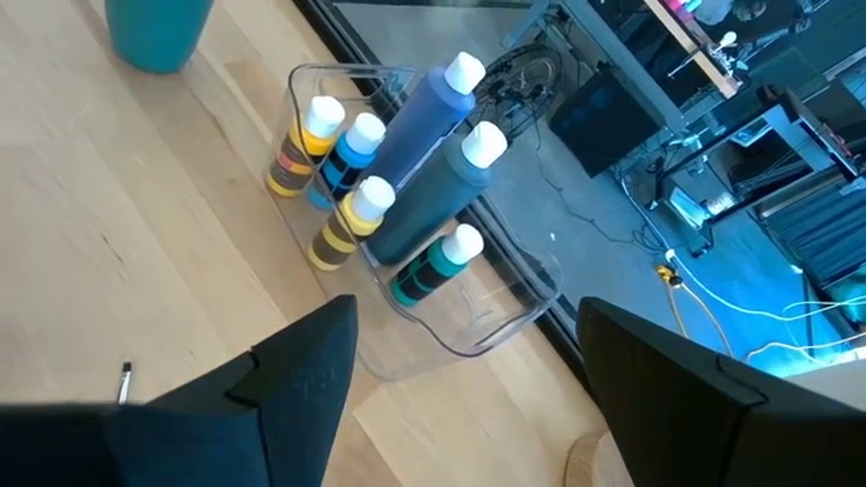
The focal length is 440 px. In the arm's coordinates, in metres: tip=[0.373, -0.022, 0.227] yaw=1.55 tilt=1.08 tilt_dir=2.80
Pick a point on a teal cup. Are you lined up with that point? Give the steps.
Teal cup: pixel (154, 26)
Going straight down, the gripper lands at: (248, 462)
Gap right in the picture ≈ -0.155 m
Gap up in the picture ≈ 0.287 m
Picture right, in the arm's axes = (cos(yaw), sin(yaw)) = (cos(1.55), sin(1.55)) = (0.021, 1.000)
Picture up, in the arm's axes = (-sin(yaw), cos(yaw)) = (-1.000, 0.021)
Move = gap right × picture right + gap up × picture up = -0.155 × (0.021, 1.000) + 0.287 × (-1.000, 0.021) = (-0.290, -0.149) m
New position = tip + move = (0.373, -0.022) + (-0.290, -0.149) = (0.083, -0.171) m
Distance to move = √((-0.290)² + (-0.149)²) = 0.326 m
Lined up (within 0.02 m)? 0.326 ≥ 0.02, so no
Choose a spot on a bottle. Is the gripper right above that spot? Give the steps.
Bottle: pixel (452, 180)
Going straight down, the gripper lands at: (248, 462)
Gap right in the picture ≈ 0.078 m
Gap up in the picture ≈ 0.183 m
Picture right, in the arm's axes = (cos(yaw), sin(yaw)) = (cos(1.55), sin(1.55)) = (0.021, 1.000)
Picture up, in the arm's axes = (-sin(yaw), cos(yaw)) = (-1.000, 0.021)
Move = gap right × picture right + gap up × picture up = 0.078 × (0.021, 1.000) + 0.183 × (-1.000, 0.021) = (-0.181, 0.082) m
New position = tip + move = (0.373, -0.022) + (-0.181, 0.082) = (0.192, 0.060) m
Distance to move = √((-0.181)² + 0.082²) = 0.199 m
Lined up (within 0.02 m)? 0.199 ≥ 0.02, so no
